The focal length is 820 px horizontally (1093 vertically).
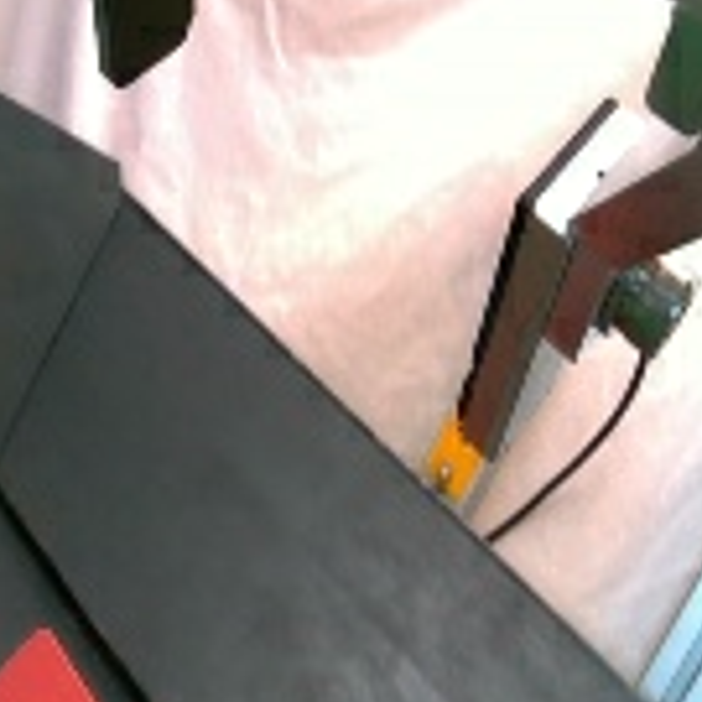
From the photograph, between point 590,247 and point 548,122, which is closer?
point 590,247

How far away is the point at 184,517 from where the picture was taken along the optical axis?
0.502 metres

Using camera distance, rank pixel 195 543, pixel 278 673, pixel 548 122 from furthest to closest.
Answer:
pixel 548 122, pixel 195 543, pixel 278 673

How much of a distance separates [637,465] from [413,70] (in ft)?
0.996

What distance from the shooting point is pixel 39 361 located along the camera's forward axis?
0.552 m

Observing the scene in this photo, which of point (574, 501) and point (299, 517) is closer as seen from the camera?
point (299, 517)

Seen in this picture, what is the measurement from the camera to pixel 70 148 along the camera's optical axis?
603 millimetres

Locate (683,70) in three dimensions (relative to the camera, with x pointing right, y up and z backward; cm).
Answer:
(3.5, 2.3, -9.2)

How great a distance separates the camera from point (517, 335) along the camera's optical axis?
113 mm

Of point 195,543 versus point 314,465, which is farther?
point 314,465

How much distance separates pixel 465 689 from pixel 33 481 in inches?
11.09

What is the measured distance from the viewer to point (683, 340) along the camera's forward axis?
58.1cm

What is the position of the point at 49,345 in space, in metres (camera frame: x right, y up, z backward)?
(-0.216, 0.003, -0.562)

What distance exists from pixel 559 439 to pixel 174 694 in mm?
313

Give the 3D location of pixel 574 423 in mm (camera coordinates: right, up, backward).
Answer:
(158, -39, -606)

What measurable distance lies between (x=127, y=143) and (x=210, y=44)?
11.1 centimetres

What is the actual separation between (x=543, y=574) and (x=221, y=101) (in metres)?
0.436

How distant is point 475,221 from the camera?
0.636 m

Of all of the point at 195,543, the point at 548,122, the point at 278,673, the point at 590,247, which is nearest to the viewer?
the point at 590,247

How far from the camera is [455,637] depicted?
0.481 metres

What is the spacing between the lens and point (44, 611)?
0.452m

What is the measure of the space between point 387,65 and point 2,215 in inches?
13.65

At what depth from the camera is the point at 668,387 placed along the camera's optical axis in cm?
58.0
